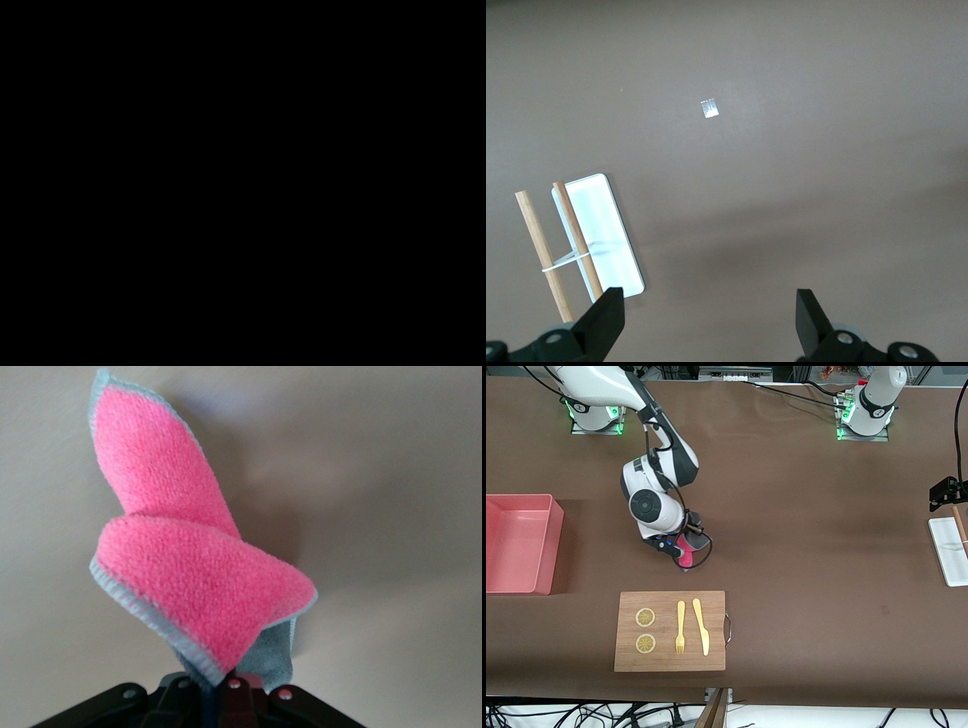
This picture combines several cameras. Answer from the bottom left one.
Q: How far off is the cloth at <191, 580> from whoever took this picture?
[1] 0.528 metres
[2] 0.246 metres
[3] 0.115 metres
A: 3
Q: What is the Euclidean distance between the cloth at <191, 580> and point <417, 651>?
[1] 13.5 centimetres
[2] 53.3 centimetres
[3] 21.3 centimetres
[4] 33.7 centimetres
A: 3
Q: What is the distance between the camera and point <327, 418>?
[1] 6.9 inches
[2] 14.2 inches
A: 1
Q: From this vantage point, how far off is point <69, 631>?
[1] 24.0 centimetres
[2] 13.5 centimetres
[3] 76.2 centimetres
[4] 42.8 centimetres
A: 1
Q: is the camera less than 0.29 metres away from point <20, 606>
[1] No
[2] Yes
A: 2
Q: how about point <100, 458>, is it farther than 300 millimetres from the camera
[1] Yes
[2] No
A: 2
